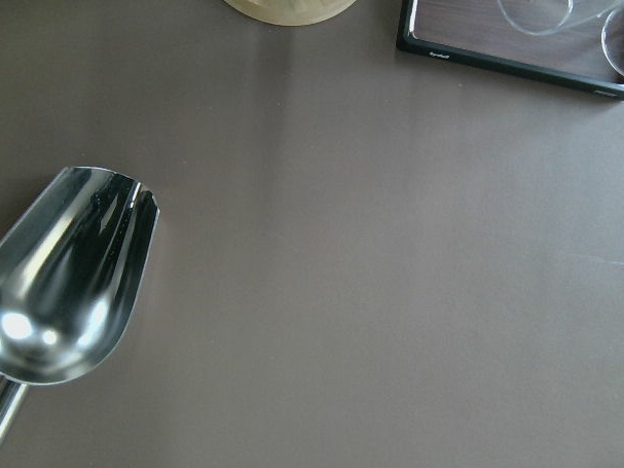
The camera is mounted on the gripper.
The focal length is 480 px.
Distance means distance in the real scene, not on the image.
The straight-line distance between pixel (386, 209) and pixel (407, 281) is 59 millimeters.
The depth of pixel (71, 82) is 340 millimeters.
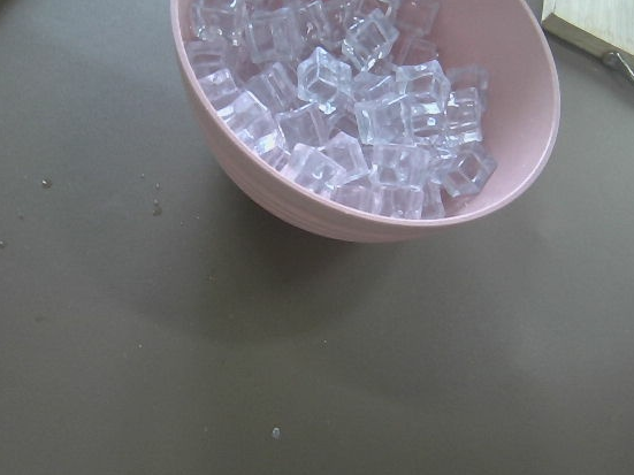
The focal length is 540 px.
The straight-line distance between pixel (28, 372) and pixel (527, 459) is 271 millimeters.
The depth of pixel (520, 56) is 291 millimeters.
